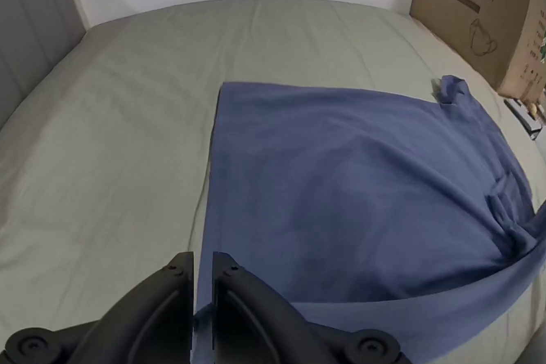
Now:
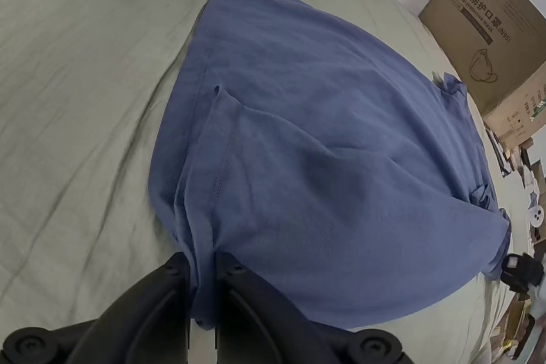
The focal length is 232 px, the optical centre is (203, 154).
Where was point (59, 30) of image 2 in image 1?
[113, 175]
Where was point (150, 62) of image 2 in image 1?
[185, 195]
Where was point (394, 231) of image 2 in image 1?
[389, 272]
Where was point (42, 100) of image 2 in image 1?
[120, 235]
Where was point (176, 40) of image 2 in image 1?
[199, 171]
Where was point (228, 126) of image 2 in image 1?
[245, 234]
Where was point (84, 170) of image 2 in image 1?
hidden
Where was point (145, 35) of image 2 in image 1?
[176, 171]
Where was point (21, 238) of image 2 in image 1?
hidden
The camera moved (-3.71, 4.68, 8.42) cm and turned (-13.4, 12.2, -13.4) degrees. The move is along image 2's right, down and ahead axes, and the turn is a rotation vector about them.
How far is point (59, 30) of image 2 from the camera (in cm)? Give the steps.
In image 1: (113, 175)
Lens distortion: too large to triangulate
Estimated depth: about 17.6 cm
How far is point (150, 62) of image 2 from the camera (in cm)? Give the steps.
In image 1: (185, 195)
Lens distortion: too large to triangulate
Estimated depth: about 17.2 cm
